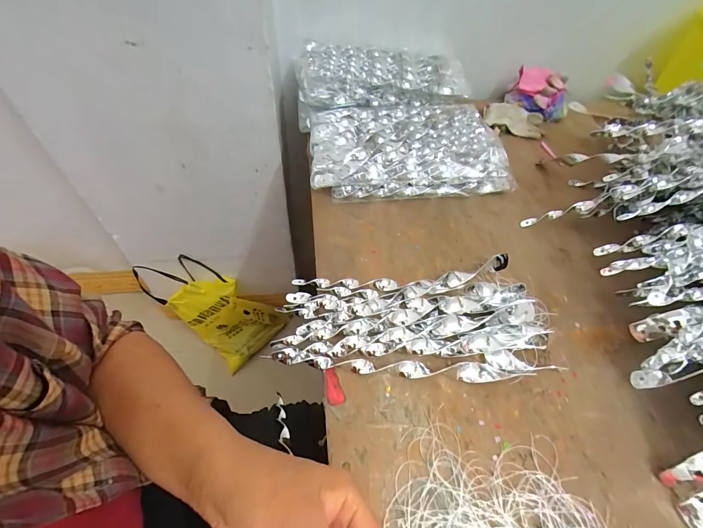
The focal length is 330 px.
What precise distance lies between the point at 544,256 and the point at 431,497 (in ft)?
1.196

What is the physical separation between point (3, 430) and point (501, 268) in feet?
1.608

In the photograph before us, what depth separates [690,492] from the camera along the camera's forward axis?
306 millimetres

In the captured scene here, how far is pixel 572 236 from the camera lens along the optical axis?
0.526 metres

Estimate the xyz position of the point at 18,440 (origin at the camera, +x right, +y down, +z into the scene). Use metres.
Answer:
(-0.184, 0.097, 0.183)

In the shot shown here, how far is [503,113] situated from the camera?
2.327 ft

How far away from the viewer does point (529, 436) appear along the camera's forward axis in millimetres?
333

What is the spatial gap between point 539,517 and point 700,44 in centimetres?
101.6

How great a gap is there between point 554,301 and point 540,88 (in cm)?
58.9

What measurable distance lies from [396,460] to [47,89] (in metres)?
0.798

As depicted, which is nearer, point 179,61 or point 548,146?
point 179,61

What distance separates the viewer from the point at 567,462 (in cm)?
32.2

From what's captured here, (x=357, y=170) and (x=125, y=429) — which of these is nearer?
(x=125, y=429)

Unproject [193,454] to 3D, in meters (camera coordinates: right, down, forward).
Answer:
(-0.103, 0.125, 0.217)

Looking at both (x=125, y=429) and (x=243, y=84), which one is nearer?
(x=125, y=429)

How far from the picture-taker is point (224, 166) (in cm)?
71.8

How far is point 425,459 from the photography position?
312 mm

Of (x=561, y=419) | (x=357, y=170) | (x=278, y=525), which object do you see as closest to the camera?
(x=278, y=525)

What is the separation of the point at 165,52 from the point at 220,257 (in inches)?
20.56

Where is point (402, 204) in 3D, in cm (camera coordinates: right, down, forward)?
(8.2, -9.6, 53.3)

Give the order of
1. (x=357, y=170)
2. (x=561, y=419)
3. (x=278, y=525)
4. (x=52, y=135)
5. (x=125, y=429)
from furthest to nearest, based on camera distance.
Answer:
(x=52, y=135) > (x=357, y=170) > (x=561, y=419) > (x=125, y=429) > (x=278, y=525)

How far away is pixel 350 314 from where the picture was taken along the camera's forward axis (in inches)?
14.76

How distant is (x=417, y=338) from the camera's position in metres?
0.365
